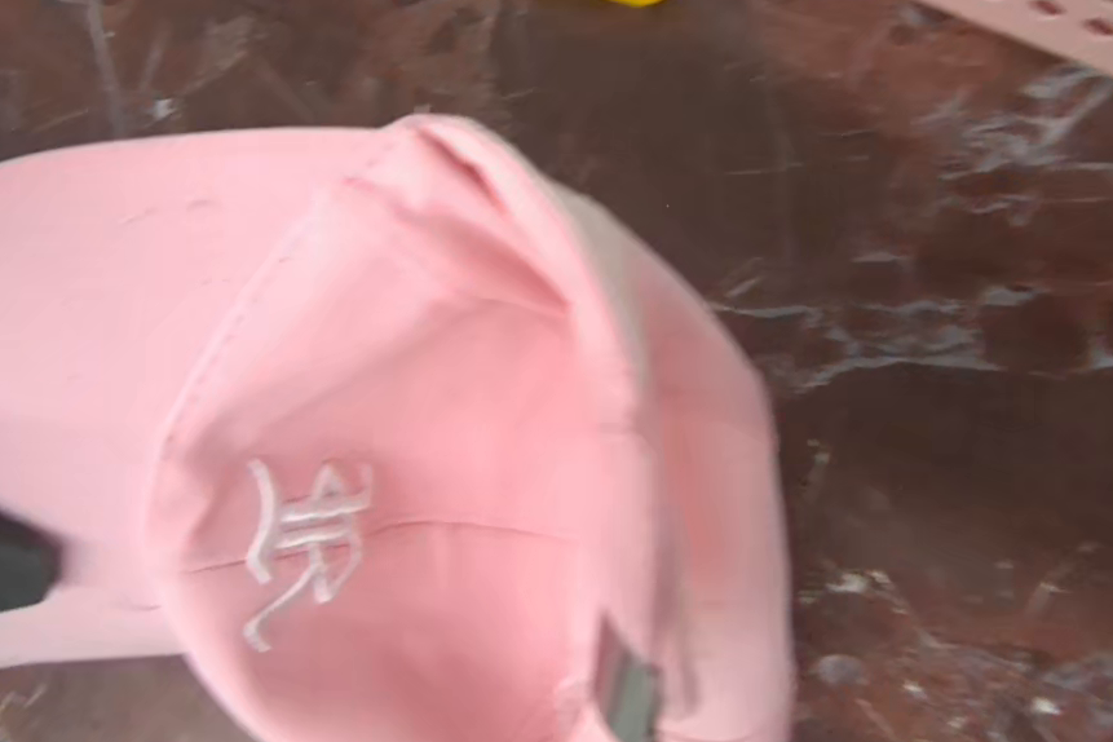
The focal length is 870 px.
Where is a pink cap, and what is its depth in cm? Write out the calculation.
Position in the image: (367, 414)
Opposite edges: (197, 672), (510, 148)
Apparent span = sqrt((510 - 197)**2 + (672 - 148)**2) = 610 px
Physical span ~ 13.7 cm
Distance = focal length * physical span / apparent span = 870 * 13.7 / 610 = 19.5 cm
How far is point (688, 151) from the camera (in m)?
0.307
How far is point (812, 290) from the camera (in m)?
0.278
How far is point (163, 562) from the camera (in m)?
0.202
